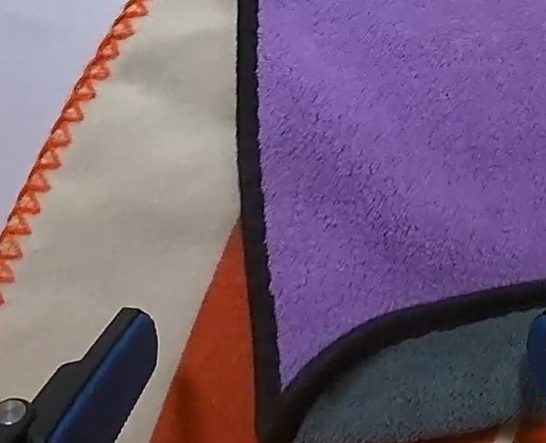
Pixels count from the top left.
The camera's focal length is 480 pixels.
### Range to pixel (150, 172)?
roughly 155mm

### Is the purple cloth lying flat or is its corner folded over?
Its corner is folded over

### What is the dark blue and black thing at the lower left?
A gripper finger

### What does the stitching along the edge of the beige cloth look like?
It is a row of orange zigzag or looped stitches.

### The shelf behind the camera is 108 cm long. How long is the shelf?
108 cm

